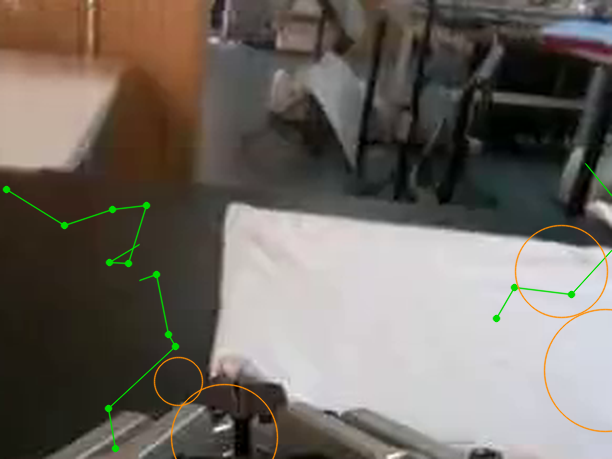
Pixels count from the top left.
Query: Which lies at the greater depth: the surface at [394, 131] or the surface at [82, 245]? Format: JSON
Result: {"value": "surface at [394, 131]"}
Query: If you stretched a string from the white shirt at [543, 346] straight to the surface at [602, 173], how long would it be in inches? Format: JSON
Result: {"value_in": 109.6}
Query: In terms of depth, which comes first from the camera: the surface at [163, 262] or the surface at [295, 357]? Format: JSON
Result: {"value": "surface at [295, 357]"}
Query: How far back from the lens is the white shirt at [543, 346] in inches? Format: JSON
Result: {"value_in": 18.5}
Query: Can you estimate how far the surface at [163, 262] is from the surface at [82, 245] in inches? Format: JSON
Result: {"value_in": 2.5}
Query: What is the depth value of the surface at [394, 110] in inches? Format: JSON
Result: {"value_in": 141.8}
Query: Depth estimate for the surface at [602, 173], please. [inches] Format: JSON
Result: {"value_in": 119.4}
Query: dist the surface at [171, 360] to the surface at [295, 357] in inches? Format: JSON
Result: {"value_in": 2.9}
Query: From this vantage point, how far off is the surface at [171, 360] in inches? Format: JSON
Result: {"value_in": 15.5}
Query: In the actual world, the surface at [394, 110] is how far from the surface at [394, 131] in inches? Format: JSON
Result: {"value_in": 4.2}
